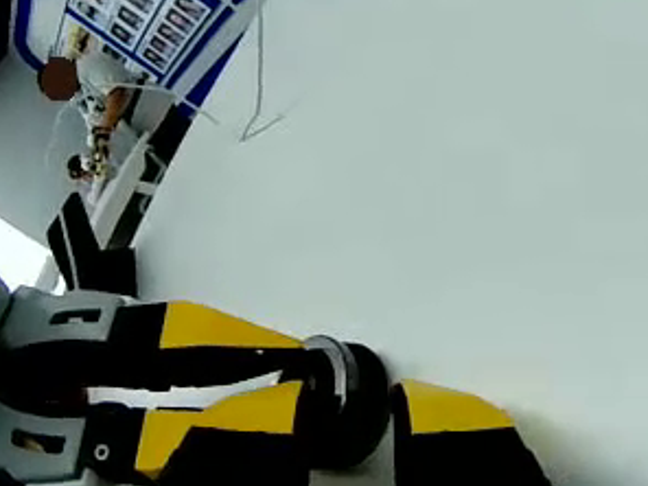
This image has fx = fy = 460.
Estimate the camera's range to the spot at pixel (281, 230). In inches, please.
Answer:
approx. 10.0 inches
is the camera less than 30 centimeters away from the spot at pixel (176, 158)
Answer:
no
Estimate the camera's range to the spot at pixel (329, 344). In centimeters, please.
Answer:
approx. 13.8 centimeters
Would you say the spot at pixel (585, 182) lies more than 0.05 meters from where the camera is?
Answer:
yes
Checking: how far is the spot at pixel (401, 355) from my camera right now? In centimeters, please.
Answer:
approx. 14.0 centimeters
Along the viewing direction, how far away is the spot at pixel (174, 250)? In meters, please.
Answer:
approx. 0.431 meters
